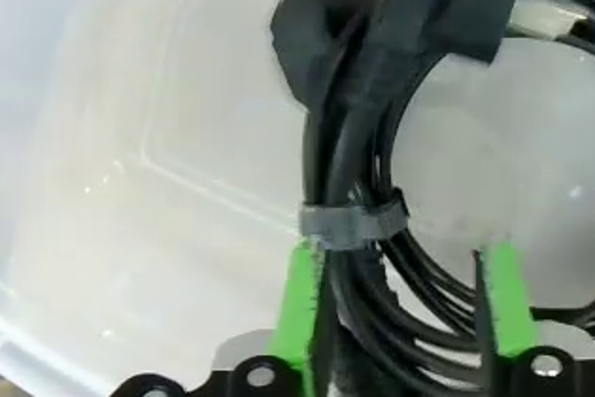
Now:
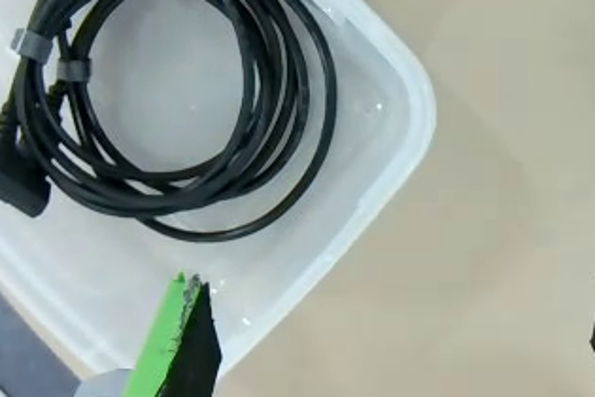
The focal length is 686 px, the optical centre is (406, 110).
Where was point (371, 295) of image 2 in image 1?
out of view
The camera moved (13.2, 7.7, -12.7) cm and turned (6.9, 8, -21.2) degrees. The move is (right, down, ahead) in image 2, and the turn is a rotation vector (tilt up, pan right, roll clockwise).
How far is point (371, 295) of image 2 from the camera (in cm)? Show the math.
Match in image 1: out of view, so can't triangulate
Depth by eye ≈ 40.0 cm
